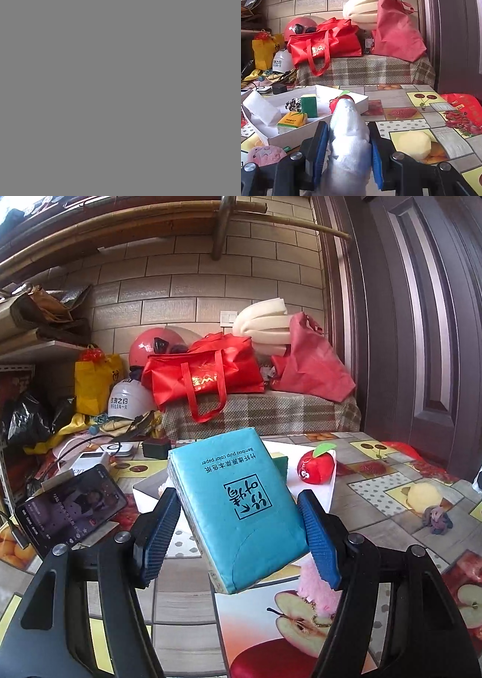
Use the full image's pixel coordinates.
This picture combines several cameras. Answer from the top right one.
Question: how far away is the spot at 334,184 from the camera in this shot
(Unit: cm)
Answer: 7.6 cm

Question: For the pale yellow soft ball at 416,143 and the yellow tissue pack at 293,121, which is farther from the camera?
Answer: The yellow tissue pack

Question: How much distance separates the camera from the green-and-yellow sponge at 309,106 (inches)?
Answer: 15.7 in

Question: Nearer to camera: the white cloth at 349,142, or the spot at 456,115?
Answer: The white cloth at 349,142

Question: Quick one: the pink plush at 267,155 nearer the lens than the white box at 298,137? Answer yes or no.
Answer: Yes

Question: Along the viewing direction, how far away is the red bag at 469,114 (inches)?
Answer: 22.9 in

